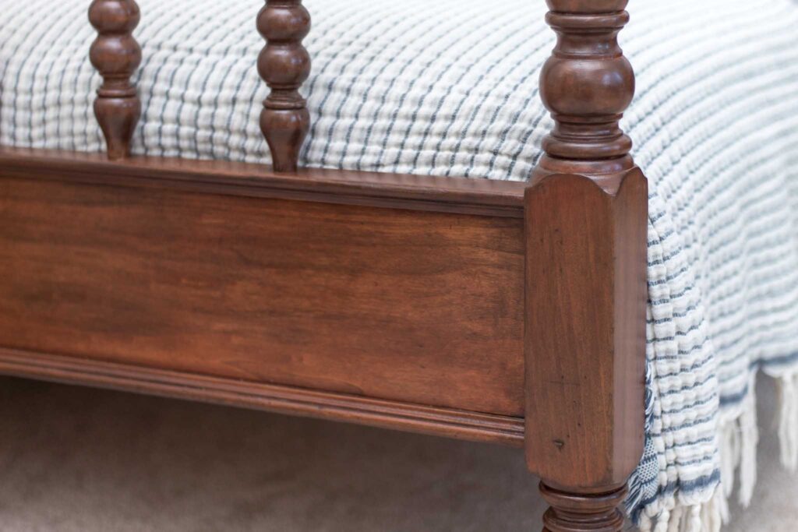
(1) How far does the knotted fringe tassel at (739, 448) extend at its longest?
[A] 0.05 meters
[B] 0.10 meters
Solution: B
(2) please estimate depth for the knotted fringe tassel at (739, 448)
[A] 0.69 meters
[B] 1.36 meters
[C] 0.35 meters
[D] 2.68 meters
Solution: B
